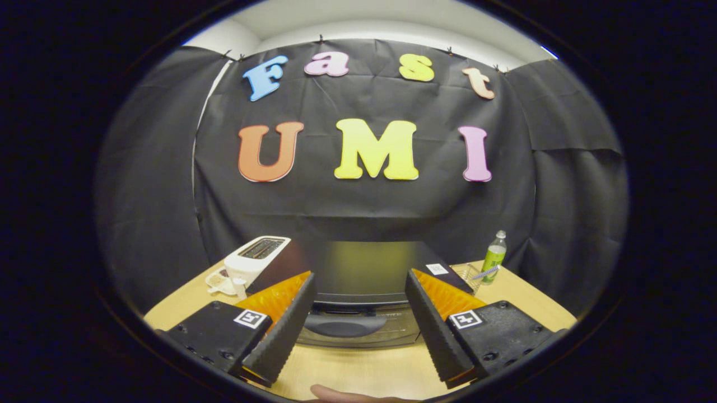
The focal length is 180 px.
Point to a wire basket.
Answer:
[469,275]

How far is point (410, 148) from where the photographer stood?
0.689m

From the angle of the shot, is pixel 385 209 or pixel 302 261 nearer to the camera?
pixel 302 261

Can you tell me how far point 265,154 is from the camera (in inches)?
25.47

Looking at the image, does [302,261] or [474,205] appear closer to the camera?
[302,261]

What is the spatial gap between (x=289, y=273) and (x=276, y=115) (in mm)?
773

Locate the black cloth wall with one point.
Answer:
[363, 213]

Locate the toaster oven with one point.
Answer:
(361, 285)

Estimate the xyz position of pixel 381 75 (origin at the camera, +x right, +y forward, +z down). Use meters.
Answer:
(0.092, 0.679, -0.756)

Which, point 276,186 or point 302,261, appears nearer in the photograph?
point 302,261

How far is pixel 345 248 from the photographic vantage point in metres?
0.363

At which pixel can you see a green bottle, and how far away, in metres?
(494, 257), 0.394 metres

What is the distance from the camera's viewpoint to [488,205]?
0.679 m

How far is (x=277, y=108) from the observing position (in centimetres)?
65.6

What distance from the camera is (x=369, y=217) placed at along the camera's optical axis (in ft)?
2.227

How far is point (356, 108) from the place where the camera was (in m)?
0.687

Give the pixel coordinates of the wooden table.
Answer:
(358,372)

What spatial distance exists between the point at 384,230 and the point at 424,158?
36.8cm

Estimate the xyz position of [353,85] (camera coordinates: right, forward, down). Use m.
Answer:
(-0.047, 0.678, -0.650)

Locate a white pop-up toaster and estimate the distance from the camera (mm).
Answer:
[255, 257], 326 mm

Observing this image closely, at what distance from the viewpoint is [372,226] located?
681 mm

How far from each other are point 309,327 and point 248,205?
0.643m

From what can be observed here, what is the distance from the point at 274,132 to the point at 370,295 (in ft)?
2.542
